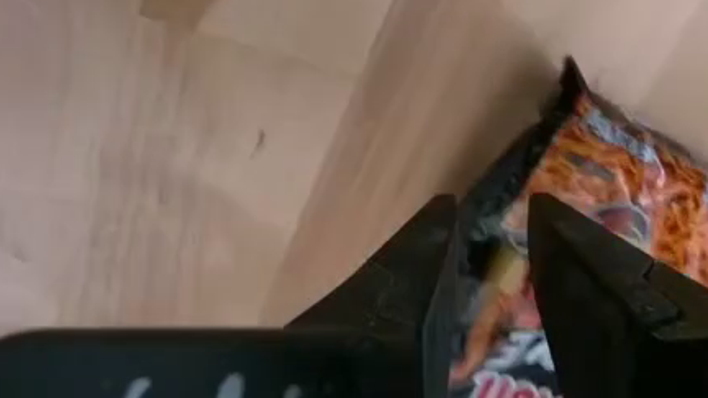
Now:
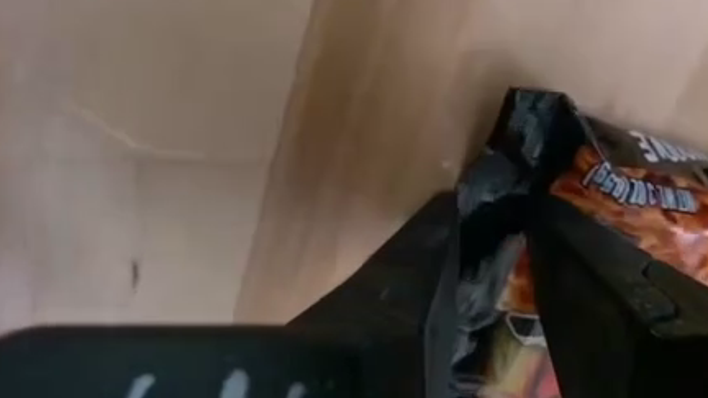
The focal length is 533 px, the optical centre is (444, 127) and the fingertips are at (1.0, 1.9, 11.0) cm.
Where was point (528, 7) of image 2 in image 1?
out of view
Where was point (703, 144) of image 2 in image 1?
[671, 131]
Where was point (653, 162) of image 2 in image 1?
[630, 121]
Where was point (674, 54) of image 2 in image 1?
[648, 53]
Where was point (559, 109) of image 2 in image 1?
[566, 67]
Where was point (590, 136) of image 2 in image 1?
[586, 92]
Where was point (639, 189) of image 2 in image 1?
[618, 135]
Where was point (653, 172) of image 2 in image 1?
[629, 126]
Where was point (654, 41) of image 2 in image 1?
[633, 38]
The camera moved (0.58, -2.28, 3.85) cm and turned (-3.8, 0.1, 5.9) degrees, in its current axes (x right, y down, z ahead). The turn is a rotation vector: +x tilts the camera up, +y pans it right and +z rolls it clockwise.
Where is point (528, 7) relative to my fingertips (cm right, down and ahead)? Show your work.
Same point in image 1: out of view, so can't triangulate
Depth by eye ≈ 9.0 cm
Right of the camera = (x - centre x) · depth / focal length = (528 - 444) · 9.0 / 533 = 1.4 cm
Down from the camera = (y - centre y) · depth / focal length = (7 - 127) · 9.0 / 533 = -2.0 cm
Offset = (right, down, depth) - fingertips = (1.4, -2.0, 9.0) - (1.0, 1.9, 11.0) = (0.4, -3.9, -2.0) cm
If I closed now, would that point be between the fingertips? no
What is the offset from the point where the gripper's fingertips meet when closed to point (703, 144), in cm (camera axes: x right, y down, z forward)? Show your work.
Same point in image 1: (671, 131)
Lens distortion: small
Without the rotation = (671, 131) rotated by (3.8, -0.1, -5.9) degrees = (668, 72)
Disparity in y = 72 - 144 = -72 px
Pixels from centre = 72 - 127 = -55 px
Depth = (focal length · move down - pixels from centre · move ahead) / disparity = (533 · (-2.28) - (-55) · 3.85) / (-72) = (-1215.24 - (-211.75)) / (-72) = -1003.49 / (-72) = 13.9 cm
Right of the camera = (x - centre x) · depth / focal length = (703 - 444) · 13.9 / 533 = 6.8 cm
Down from the camera = (y - centre y) · depth / focal length = (144 - 127) · 13.9 / 533 = 0.4 cm
Offset = (right, down, depth) - fingertips = (6.8, 0.4, 13.9) - (1.0, 1.9, 11.0) = (5.8, -1.5, 2.9) cm
If I closed now, would that point be between the fingertips? no
